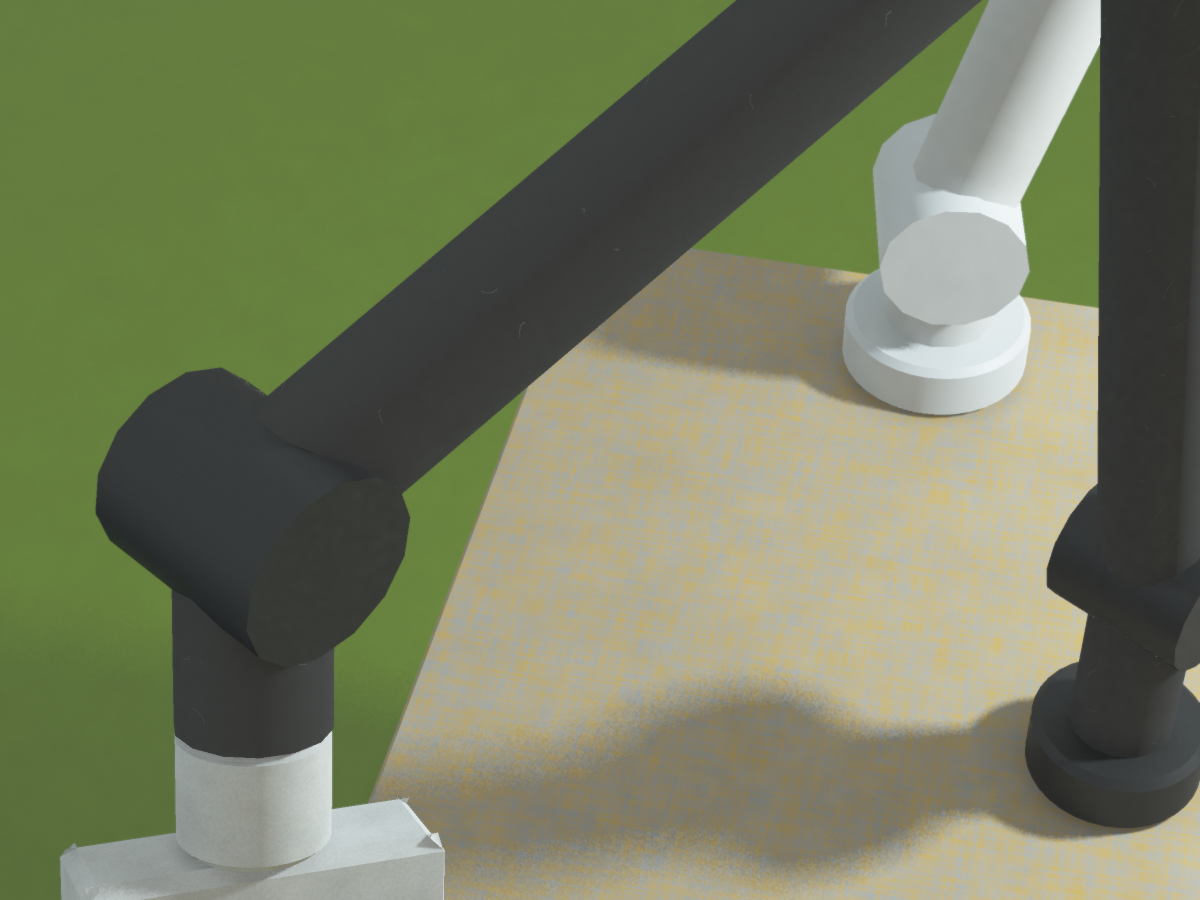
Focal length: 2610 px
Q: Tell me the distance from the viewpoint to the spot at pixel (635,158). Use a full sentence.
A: The photo places the spot at pixel (635,158) at a depth of 78.6cm.
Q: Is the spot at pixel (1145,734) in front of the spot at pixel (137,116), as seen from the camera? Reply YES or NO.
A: YES
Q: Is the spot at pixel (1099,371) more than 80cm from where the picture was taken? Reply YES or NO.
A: YES
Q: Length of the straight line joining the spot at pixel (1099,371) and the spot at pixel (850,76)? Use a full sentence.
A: The spot at pixel (1099,371) and the spot at pixel (850,76) are 31.8cm apart.
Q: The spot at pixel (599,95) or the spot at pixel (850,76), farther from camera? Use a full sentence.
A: In this photo, of the spot at pixel (599,95) and the spot at pixel (850,76), the more distant one is the spot at pixel (599,95).
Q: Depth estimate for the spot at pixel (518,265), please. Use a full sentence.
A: The camera is separated from the spot at pixel (518,265) by 78.3cm.
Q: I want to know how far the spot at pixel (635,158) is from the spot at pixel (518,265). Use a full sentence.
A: Between the spot at pixel (635,158) and the spot at pixel (518,265), the distance is 4.8cm.
